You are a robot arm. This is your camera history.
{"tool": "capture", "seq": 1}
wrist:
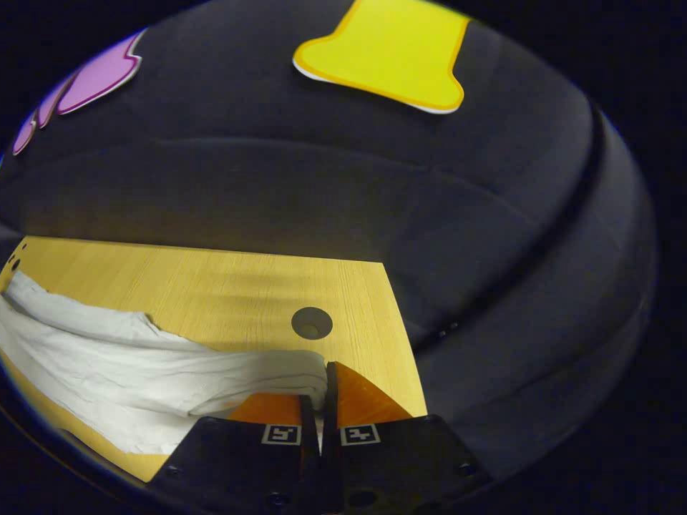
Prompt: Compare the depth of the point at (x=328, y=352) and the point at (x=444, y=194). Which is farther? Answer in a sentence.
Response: The point at (x=444, y=194) is deeper.

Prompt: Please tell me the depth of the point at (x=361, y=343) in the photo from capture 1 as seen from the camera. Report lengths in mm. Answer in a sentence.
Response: It's about 236 mm away.

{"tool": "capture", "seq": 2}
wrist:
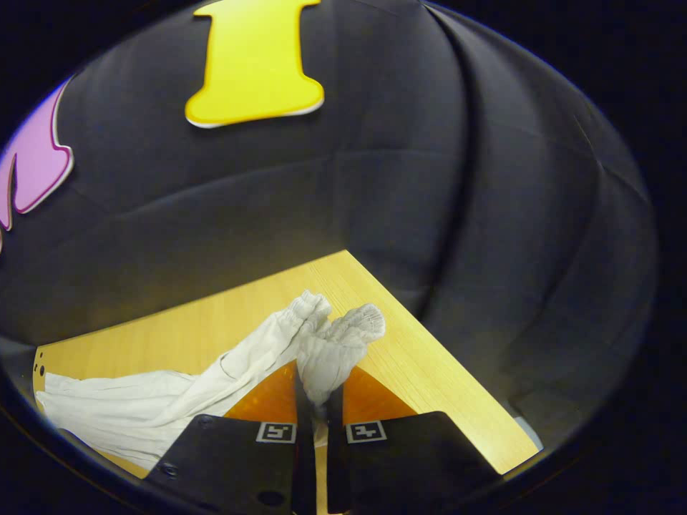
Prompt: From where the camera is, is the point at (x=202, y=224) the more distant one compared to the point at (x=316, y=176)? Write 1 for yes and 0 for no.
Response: 0

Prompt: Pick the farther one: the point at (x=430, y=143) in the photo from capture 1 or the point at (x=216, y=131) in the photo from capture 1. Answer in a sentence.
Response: The point at (x=430, y=143) in the photo from capture 1 lies farther out.

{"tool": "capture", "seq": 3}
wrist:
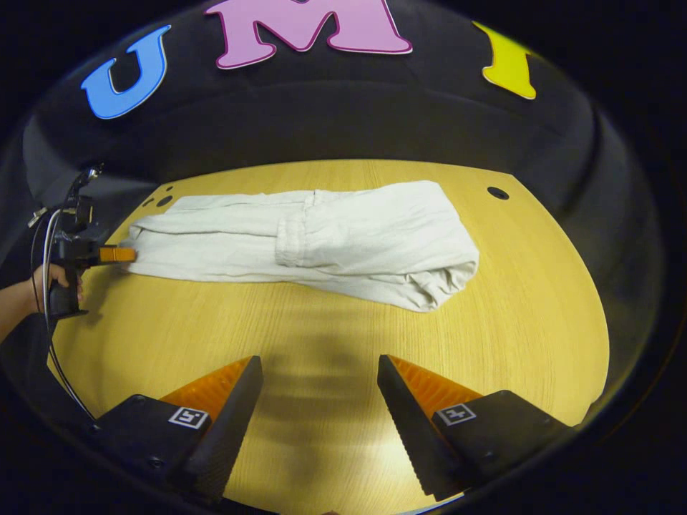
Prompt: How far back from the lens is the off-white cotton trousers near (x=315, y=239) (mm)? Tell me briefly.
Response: Close to 288 mm.

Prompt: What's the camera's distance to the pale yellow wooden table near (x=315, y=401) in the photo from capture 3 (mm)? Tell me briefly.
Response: Roughly 184 mm from the viewpoint.

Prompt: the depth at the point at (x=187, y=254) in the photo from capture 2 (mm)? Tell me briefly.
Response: Depth: 286 mm.

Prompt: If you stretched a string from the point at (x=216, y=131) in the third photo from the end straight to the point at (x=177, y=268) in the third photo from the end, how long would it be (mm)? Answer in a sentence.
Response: The distance is about 203 mm.

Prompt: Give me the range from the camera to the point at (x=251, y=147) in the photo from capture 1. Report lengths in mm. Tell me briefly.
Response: Around 198 mm.

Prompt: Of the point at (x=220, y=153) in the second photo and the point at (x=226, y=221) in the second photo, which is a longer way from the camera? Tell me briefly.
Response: The point at (x=226, y=221) in the second photo, I'd say.

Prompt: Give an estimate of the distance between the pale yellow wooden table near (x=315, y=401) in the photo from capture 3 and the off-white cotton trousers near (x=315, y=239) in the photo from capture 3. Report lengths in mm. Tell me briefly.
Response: 215 mm or so.

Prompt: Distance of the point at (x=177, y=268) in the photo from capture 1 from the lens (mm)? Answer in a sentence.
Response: It's roughly 245 mm from the lens.

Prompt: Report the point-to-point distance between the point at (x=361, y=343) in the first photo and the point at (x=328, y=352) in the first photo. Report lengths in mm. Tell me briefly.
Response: approx 39 mm

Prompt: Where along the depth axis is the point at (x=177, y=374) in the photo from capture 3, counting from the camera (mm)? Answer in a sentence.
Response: It's 190 mm away.

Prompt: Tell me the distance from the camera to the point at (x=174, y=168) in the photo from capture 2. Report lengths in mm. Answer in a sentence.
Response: I'd estimate 212 mm.

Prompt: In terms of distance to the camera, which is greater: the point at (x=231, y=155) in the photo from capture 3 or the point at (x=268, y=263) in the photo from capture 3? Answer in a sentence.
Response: The point at (x=231, y=155) in the photo from capture 3 is further.

